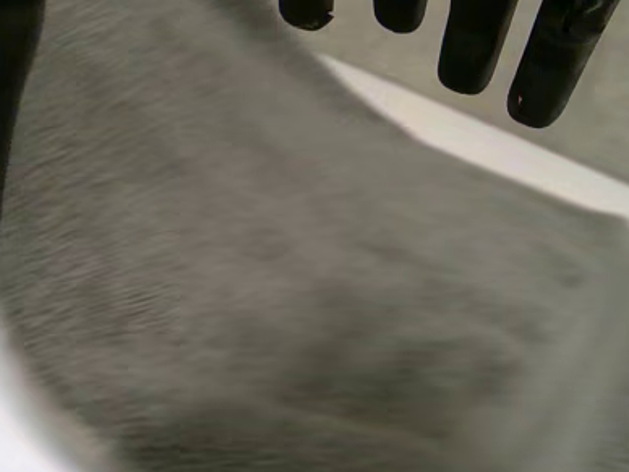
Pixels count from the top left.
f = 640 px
The nearer to the camera, of point (618, 198) and point (378, 44), is point (618, 198).
The range from the camera to point (446, 146) is 607 mm.
For point (613, 221) versus point (474, 98), the deeper object is point (474, 98).
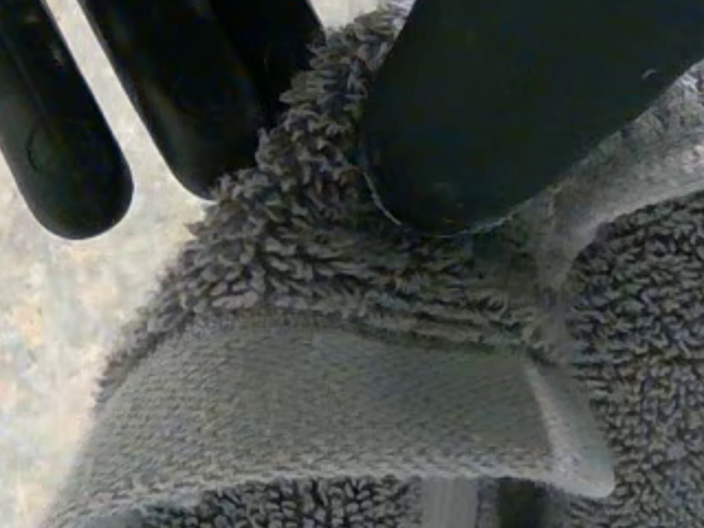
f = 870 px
The range from the camera to point (7, 410) is 637 mm.
